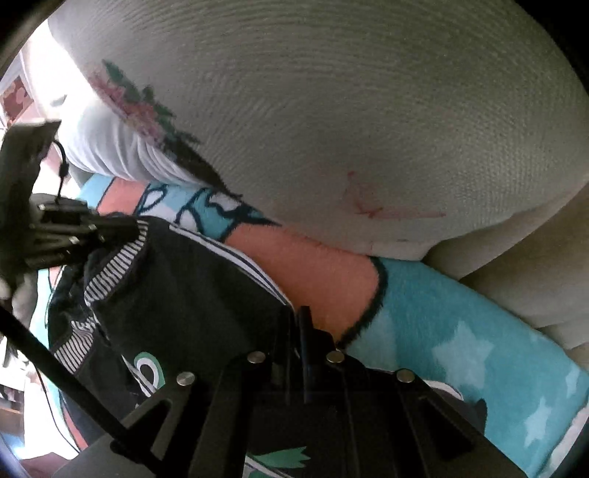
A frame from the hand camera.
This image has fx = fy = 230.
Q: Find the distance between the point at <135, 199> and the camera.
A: 279 millimetres
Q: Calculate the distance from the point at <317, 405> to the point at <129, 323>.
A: 192 millimetres
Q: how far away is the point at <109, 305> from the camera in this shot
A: 175 millimetres
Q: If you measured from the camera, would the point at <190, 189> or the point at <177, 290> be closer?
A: the point at <177, 290>
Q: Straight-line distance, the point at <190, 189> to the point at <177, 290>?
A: 137 millimetres
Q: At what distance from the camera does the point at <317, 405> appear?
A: 63 millimetres
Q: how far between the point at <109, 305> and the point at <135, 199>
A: 177 millimetres
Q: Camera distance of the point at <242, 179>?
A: 107 millimetres
